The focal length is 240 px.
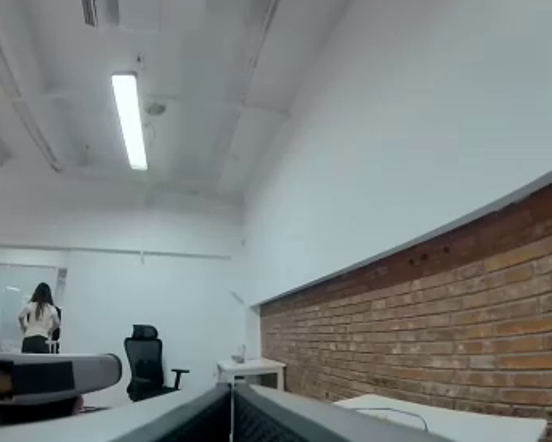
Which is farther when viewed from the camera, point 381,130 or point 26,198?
point 26,198

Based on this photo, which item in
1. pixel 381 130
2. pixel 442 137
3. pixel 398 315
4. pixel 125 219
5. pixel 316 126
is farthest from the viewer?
pixel 125 219

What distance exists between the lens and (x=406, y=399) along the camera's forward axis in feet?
3.114

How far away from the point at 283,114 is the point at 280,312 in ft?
6.811

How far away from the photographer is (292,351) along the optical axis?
83.08 inches

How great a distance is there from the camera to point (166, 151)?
9.620ft

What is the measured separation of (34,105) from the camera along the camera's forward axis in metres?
1.907

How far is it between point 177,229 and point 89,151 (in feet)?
5.558

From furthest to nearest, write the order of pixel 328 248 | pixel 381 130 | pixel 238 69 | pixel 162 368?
pixel 162 368 → pixel 238 69 → pixel 328 248 → pixel 381 130

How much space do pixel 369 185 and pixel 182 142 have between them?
236.7cm

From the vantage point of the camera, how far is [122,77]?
5.356 ft

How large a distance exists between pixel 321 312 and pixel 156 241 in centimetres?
244.8

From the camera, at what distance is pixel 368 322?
1342 mm

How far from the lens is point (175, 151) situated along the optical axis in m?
2.967

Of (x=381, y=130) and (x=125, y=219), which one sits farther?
(x=125, y=219)

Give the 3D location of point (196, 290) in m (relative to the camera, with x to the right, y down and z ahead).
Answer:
(-1.057, 0.915, 3.030)

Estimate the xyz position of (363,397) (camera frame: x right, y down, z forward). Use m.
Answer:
(0.457, 0.825, 0.972)

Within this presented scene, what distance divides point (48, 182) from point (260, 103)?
3.402 m

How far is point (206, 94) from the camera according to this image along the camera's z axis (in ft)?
7.673

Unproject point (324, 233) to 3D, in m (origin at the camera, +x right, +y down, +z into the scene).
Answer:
(0.336, 0.084, 1.678)

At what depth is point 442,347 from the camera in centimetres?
88.9

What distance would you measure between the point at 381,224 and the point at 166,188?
3213 millimetres
